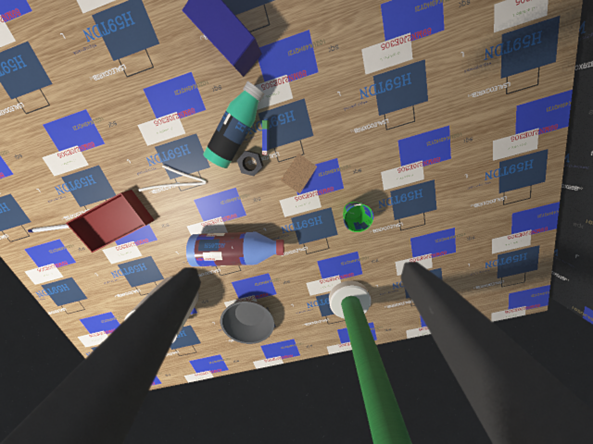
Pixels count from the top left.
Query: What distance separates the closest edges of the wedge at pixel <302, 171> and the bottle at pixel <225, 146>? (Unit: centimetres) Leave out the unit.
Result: 8.8
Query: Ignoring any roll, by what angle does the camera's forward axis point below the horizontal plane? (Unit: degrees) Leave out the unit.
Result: 70
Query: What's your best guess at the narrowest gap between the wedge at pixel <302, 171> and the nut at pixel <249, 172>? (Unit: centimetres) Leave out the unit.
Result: 4.0
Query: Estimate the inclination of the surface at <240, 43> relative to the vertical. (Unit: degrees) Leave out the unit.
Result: 90
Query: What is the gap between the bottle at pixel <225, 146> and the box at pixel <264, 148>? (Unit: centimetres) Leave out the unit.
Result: 1.1
